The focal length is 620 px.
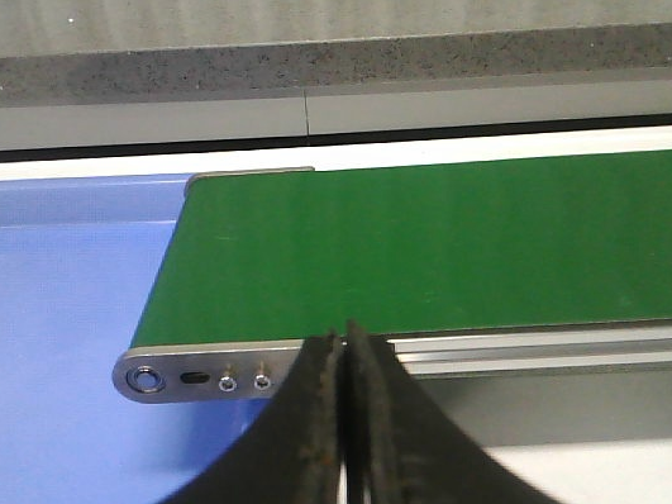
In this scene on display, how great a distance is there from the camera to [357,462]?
0.101 meters

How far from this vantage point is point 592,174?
0.350m

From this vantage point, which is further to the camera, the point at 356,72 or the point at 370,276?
the point at 356,72

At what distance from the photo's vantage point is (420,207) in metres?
0.328

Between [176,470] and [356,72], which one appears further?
[356,72]

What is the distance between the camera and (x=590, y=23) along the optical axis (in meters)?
0.499

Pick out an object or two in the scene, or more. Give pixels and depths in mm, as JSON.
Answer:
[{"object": "blue tray", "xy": [25, 340], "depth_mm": 352}, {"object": "green conveyor belt", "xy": [466, 242], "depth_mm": 300}]

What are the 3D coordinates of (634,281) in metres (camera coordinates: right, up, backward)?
(0.128, -0.013, -0.269)

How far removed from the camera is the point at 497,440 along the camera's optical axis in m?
0.287

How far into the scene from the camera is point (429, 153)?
0.523 metres

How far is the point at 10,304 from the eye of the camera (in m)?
0.378

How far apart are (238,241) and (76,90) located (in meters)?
0.290

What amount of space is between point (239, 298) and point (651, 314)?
0.556 ft

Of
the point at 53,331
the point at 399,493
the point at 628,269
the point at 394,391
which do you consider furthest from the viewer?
the point at 53,331

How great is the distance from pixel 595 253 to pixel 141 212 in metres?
0.305

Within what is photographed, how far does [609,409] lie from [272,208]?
19.4 cm

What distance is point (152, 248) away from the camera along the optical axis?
421 millimetres

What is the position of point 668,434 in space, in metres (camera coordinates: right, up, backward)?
(0.150, -0.082, -0.285)
